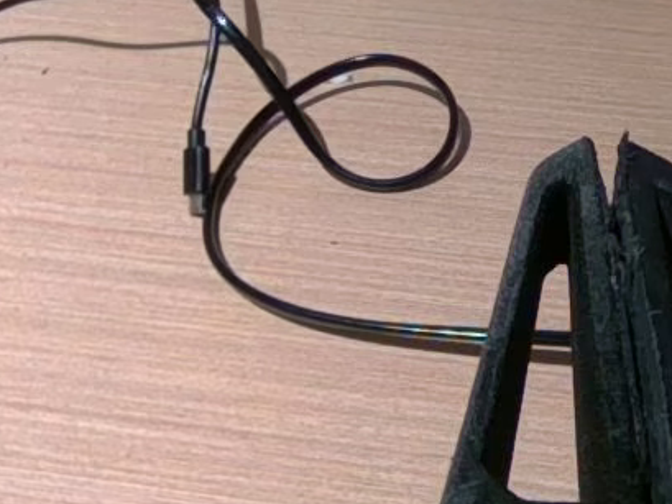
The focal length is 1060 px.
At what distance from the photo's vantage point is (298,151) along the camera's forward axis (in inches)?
15.45

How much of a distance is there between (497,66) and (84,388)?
0.20 metres

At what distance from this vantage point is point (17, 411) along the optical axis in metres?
0.32

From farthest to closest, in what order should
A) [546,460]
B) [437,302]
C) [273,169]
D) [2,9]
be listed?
1. [2,9]
2. [273,169]
3. [437,302]
4. [546,460]

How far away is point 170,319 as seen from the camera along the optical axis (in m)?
0.34

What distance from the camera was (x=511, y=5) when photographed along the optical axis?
45.3 centimetres

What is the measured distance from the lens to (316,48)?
1.444 feet

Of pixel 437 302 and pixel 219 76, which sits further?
pixel 219 76

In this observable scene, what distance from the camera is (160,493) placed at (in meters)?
0.29

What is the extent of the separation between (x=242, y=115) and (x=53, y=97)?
74 millimetres

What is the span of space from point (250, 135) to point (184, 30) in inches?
3.23

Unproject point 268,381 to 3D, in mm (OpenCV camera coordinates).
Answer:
(-18, 38, 318)

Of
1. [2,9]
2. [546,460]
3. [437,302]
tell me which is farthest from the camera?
[2,9]

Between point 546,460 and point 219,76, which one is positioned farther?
point 219,76

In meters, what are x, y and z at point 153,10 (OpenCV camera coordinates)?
(-0.076, -0.103, 0.467)

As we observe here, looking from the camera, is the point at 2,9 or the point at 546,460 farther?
the point at 2,9

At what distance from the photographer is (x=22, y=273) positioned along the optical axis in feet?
1.18

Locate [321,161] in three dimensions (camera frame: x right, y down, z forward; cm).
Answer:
(-0.4, -3.3, 38.7)

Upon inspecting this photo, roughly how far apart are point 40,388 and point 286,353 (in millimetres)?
70

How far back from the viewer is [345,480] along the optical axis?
0.950 feet

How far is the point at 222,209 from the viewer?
373mm

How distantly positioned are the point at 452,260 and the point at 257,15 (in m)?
0.17

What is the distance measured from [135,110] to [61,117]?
2.7 cm
